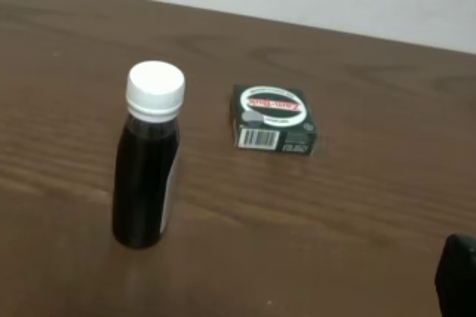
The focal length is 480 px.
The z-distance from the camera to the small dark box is 38 centimetres.
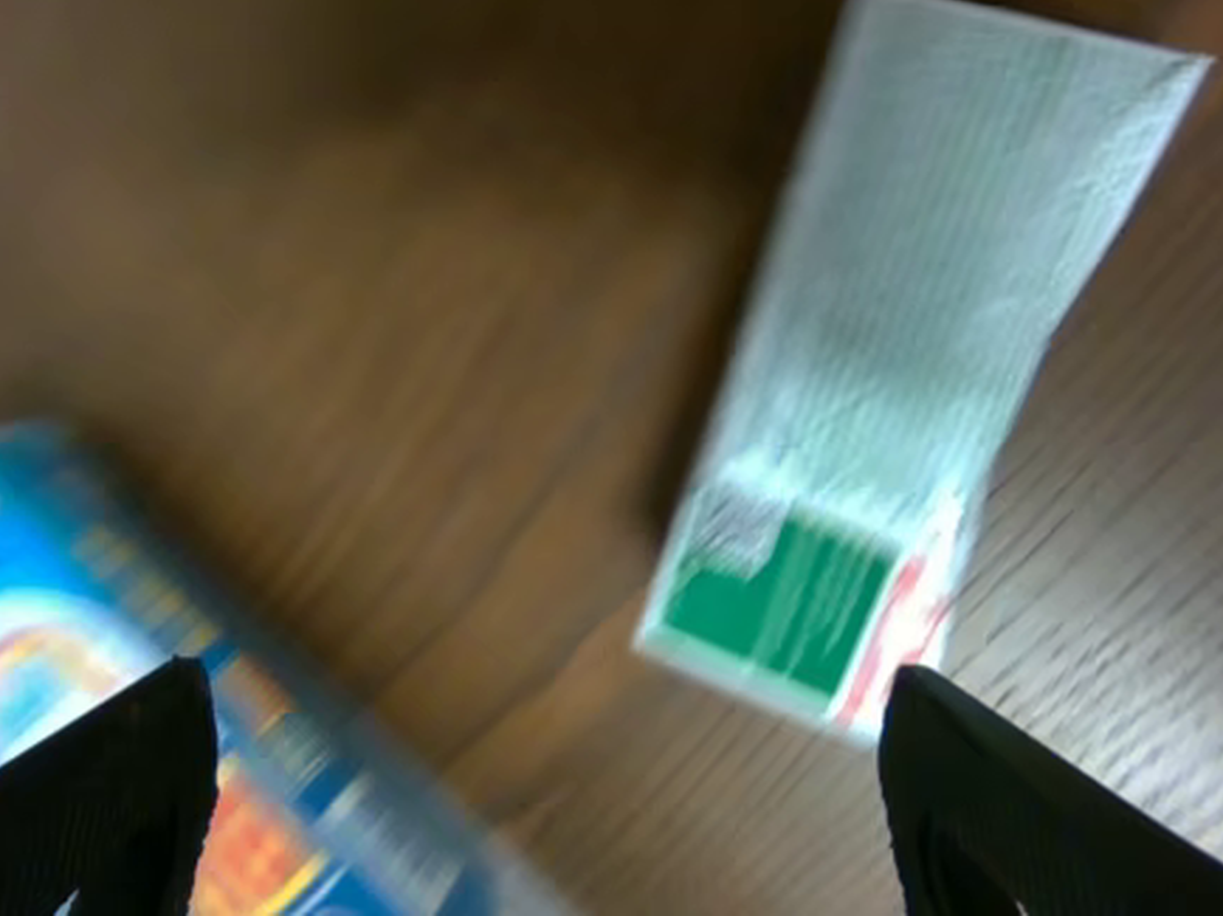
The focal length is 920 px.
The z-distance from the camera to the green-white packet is 14 centimetres.
